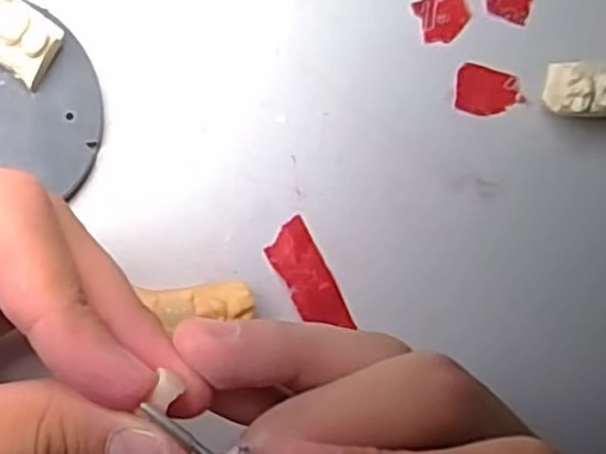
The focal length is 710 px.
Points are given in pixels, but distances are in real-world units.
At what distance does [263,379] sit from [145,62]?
0.406ft

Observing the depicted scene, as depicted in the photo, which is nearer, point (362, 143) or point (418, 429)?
point (418, 429)

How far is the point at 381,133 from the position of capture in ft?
0.777

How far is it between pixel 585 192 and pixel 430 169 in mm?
54

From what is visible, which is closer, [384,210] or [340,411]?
[340,411]

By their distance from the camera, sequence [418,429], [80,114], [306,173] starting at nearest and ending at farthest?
[418,429]
[80,114]
[306,173]

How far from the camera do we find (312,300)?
22.6 cm

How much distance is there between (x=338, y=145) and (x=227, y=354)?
0.109 m

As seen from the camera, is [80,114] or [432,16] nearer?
[80,114]

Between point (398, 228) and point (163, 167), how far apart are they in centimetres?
7.8

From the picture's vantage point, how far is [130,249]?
0.220m

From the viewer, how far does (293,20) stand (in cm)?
23.4

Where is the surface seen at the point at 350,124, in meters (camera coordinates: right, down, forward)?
(0.014, -0.032, 0.235)

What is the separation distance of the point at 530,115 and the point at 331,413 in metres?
0.142

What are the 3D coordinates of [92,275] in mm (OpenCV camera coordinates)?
(-44, 10, 144)

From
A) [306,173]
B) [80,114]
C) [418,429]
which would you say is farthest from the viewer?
[306,173]

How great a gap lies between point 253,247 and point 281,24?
0.072 meters

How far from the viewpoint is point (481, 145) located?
244mm

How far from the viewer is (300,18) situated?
0.768 ft

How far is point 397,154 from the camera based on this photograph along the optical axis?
23.7 cm

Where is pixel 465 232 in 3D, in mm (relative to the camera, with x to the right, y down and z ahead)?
(51, 2, 242)

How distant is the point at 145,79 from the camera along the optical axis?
0.227 m

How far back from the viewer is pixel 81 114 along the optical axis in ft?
0.692
